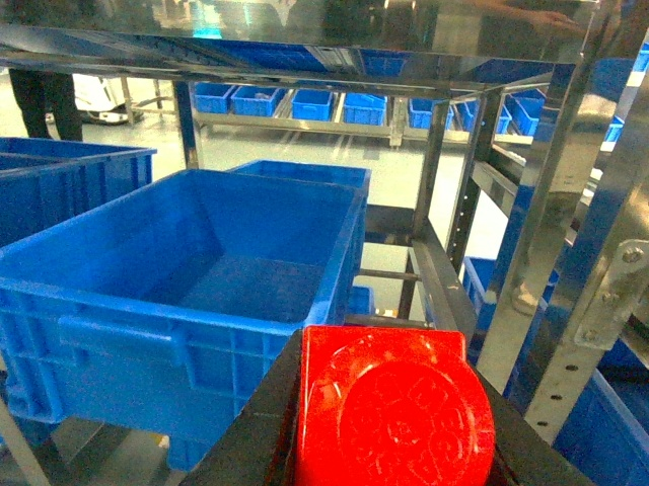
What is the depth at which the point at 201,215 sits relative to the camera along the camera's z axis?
0.727 m

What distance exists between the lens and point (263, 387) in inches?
2.94

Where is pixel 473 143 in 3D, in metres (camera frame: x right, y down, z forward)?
(0.343, -0.263, 0.958)

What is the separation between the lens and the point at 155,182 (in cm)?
62.5

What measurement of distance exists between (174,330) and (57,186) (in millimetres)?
675

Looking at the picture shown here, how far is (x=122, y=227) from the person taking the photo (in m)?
0.547

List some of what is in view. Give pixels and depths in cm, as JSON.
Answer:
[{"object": "steel shelf", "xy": [510, 244], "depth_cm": 37.0}]

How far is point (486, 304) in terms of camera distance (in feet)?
1.367

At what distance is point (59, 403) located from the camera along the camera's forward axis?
1.282ft

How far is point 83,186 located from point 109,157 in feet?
0.364

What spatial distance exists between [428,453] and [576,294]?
1.363 ft

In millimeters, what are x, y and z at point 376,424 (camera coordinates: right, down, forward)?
(7, 26, 63)

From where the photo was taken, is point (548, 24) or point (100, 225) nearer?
point (548, 24)

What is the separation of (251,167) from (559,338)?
835 mm

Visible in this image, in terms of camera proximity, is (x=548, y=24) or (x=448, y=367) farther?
(x=548, y=24)

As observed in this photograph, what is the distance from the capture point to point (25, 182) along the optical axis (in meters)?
0.728

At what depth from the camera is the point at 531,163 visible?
1.103 feet

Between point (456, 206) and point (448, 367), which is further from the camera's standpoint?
point (456, 206)
